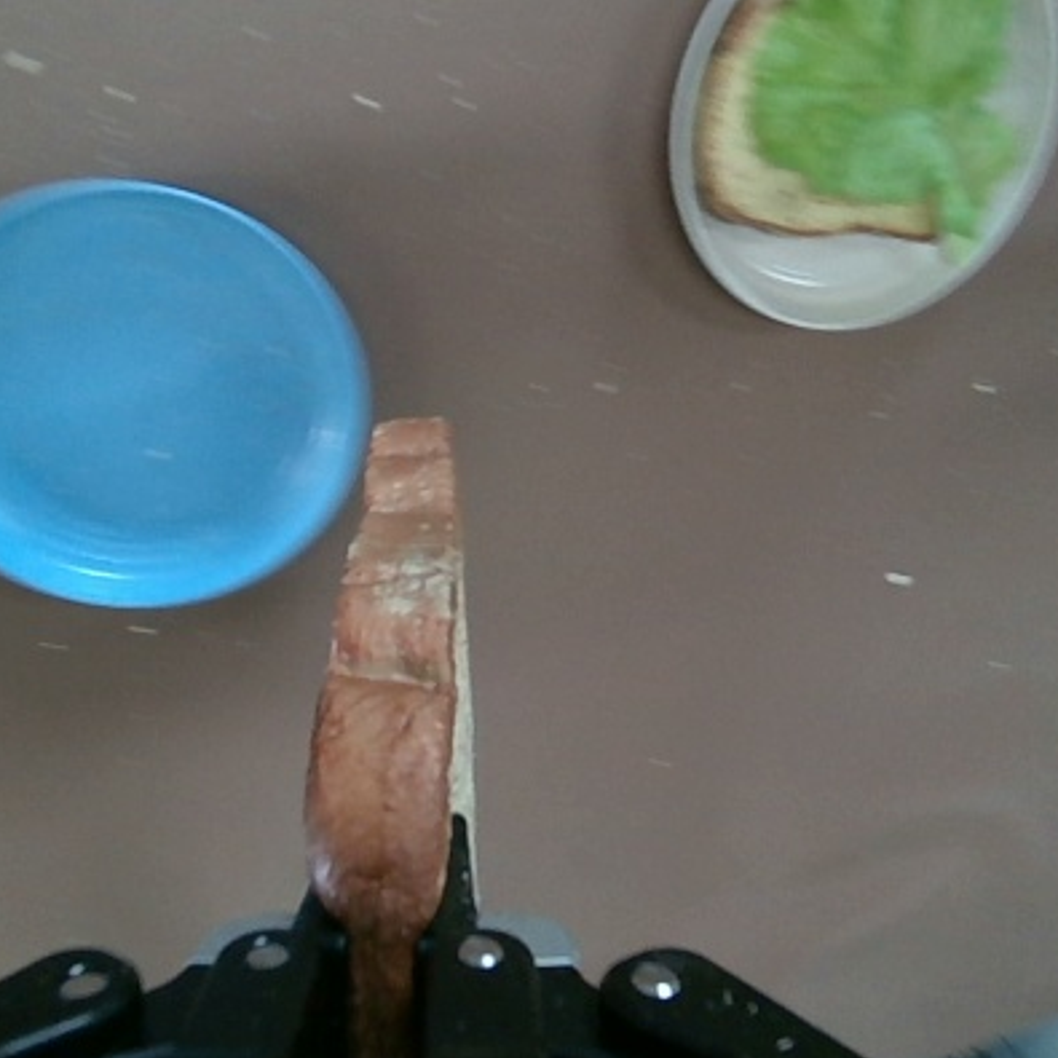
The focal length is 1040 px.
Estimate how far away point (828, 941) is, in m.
0.77
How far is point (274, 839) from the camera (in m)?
0.60
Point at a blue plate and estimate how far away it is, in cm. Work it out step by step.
Location: (124, 400)
Endpoints: (123, 183), (123, 606)
Size in the image = 606 - 183 = 423 px
True size ≈ 19.5 cm
Distance = focal length × true size / size in the image = 1040 × 19.5 / 423 = 47.9 cm
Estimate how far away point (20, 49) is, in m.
0.41
